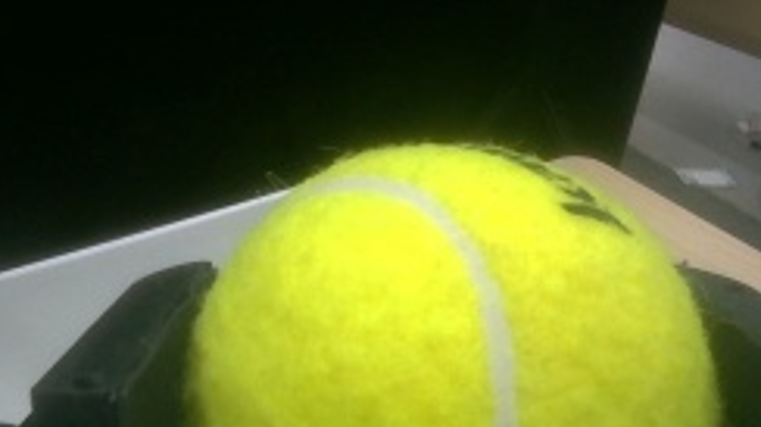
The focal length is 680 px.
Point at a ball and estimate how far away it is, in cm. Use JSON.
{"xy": [453, 403], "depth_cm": 6.7}
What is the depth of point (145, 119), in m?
1.111
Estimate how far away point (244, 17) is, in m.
1.092
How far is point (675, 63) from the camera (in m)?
2.432
